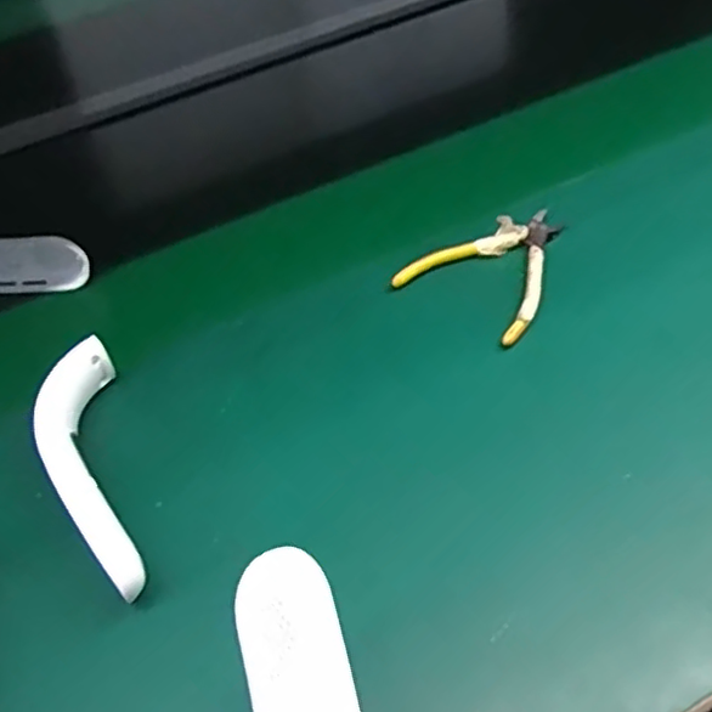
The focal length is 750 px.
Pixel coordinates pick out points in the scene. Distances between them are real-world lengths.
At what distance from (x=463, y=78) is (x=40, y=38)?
0.94 meters

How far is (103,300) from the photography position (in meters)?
0.64

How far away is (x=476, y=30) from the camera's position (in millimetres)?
1660

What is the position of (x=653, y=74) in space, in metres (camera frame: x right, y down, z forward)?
(0.305, -0.288, 0.825)

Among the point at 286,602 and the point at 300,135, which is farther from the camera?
the point at 300,135

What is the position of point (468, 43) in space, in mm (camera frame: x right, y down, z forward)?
(234, -659, 1666)

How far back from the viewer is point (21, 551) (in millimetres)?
461

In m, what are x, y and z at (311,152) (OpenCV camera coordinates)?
(-0.097, -0.426, 1.613)

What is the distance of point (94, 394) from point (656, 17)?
2.17m

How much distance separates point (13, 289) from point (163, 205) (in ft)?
2.68

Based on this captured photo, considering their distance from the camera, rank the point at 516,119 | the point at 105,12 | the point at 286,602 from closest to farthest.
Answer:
the point at 286,602 → the point at 516,119 → the point at 105,12

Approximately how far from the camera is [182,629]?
0.43 m

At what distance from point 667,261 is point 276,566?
0.46 meters

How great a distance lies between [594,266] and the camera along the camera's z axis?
0.62 m

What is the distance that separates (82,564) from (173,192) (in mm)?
1103

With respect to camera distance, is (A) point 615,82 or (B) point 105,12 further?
(B) point 105,12

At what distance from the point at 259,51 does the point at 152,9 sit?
0.45 meters

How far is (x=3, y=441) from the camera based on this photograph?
20.16 inches

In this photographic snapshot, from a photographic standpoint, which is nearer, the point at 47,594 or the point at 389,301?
the point at 47,594

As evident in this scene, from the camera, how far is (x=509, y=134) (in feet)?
2.49

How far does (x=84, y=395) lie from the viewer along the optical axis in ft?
1.71

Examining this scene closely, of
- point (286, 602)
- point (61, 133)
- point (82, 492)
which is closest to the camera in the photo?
point (286, 602)

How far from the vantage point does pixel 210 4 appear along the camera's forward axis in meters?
1.34
